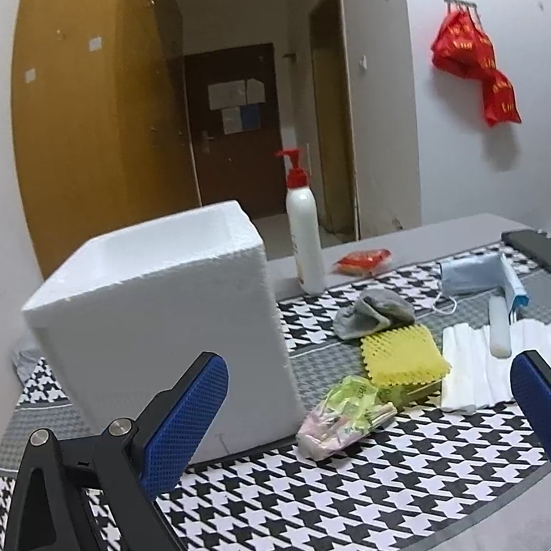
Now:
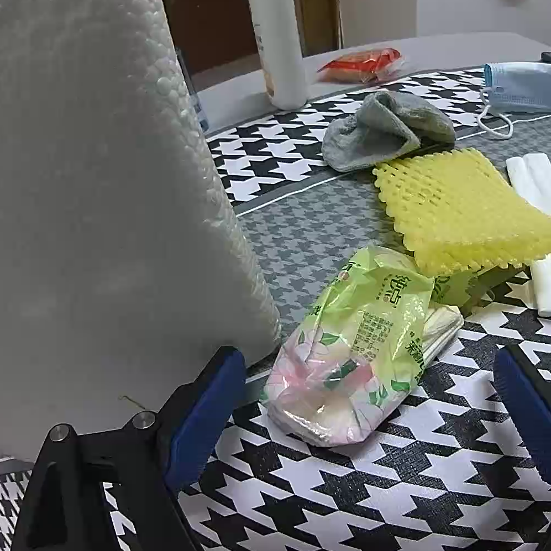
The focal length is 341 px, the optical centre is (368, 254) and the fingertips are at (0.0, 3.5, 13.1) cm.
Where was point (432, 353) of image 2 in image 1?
[377, 422]
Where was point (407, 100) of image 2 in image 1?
[384, 296]
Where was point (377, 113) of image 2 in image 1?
[363, 307]
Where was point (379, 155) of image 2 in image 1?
[365, 330]
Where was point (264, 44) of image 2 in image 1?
[298, 248]
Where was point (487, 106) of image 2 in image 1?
[440, 292]
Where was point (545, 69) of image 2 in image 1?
[482, 260]
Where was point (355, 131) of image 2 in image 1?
[352, 315]
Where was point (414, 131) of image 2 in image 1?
[386, 316]
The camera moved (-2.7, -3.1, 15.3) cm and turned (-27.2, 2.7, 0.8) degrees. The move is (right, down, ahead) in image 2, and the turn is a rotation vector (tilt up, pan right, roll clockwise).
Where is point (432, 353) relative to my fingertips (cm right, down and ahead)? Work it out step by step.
Match in image 1: (377, 422)
Lens distortion: too large to triangulate
Depth ≈ 11.6 cm
Right of the camera ≈ 2.3 cm
Down from the camera ≈ 3.5 cm
From the fingertips = (right, down, depth) - fingertips = (2.3, 3.5, 11.6) - (0.0, 3.5, 13.1) = (2.3, 0.0, -1.5) cm
Would the fingertips close on that exact spot? maybe
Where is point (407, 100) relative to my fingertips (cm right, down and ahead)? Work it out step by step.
Match in image 1: (384, 296)
Lens distortion: significant, but it mostly cancels in the depth
Corrected for the turn = (384, 296) rotated by (27.2, -2.7, -0.8) degrees = (367, 129)
Shift in x = 367 - 407 = -40 px
Pixels from centre = 367 - 368 = -1 px
Depth = (focal length · move right - pixels from centre · move ahead) / shift = (341 · (-2.7) - (-1) · 15.3) / (-40) = (-920.7 - (-15.3)) / (-40) = -905.4 / (-40) = 22.6 cm
Right of the camera ≈ 2.8 cm
Down from the camera ≈ -11.1 cm
From the fingertips = (right, down, depth) - fingertips = (2.8, -11.1, 22.6) - (0.0, 3.5, 13.1) = (2.8, -14.6, 9.5) cm
Would the fingertips close on that exact spot? no
